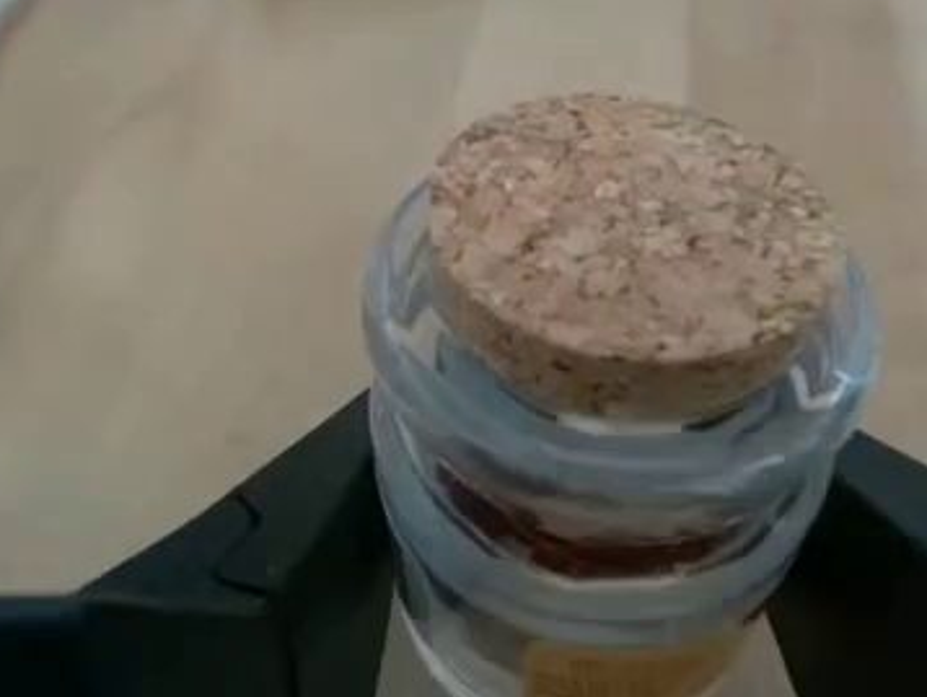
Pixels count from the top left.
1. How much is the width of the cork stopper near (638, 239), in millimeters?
28 mm
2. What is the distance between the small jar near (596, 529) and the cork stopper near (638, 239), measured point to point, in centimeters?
2.1 cm
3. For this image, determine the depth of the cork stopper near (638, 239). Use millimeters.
59 mm
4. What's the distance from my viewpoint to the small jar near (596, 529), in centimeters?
5.9 cm
